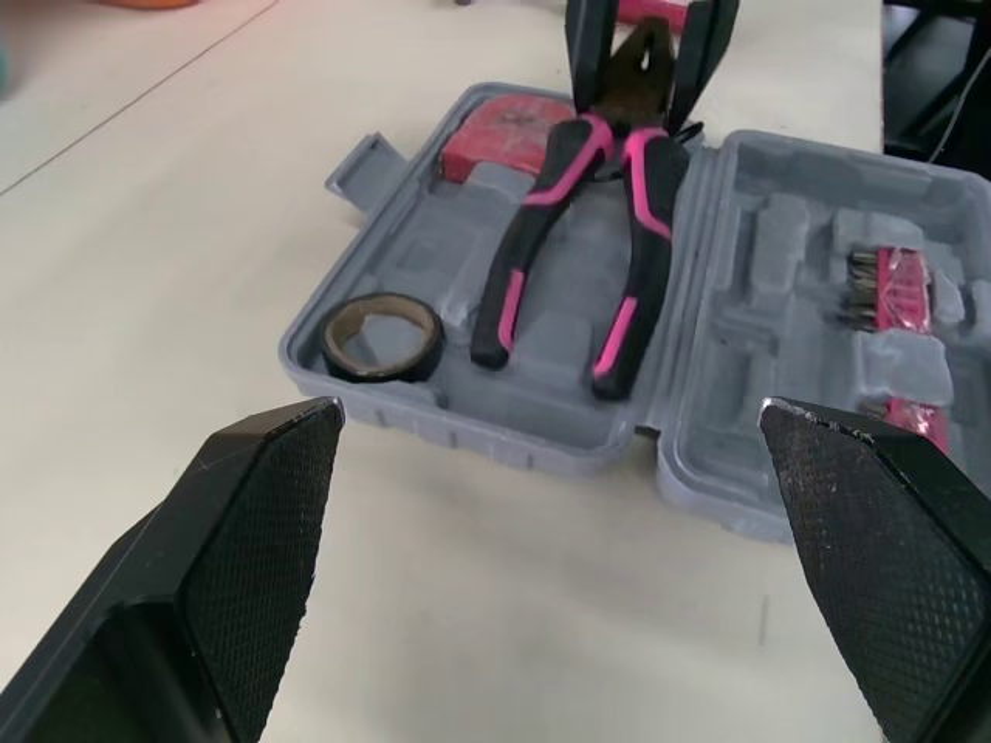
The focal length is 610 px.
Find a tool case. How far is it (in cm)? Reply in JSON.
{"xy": [771, 215], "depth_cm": 25.2}
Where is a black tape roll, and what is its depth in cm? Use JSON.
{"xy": [342, 324], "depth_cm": 21.8}
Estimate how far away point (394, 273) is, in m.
0.243
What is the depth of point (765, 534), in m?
0.172
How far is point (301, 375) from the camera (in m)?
0.196
